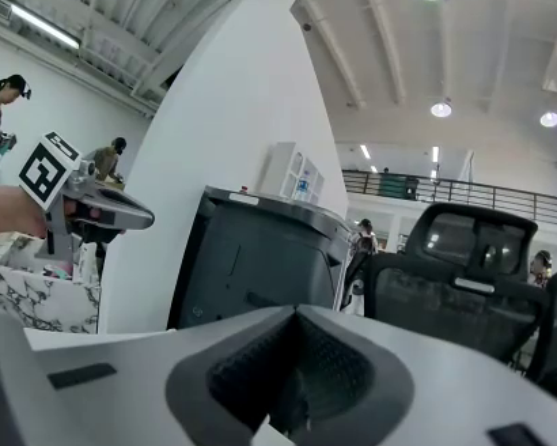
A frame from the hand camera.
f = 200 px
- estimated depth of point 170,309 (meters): 0.77
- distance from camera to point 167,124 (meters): 0.61
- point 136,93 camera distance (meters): 2.62
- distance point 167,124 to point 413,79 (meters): 6.20
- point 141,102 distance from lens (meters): 2.92
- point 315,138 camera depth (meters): 2.82
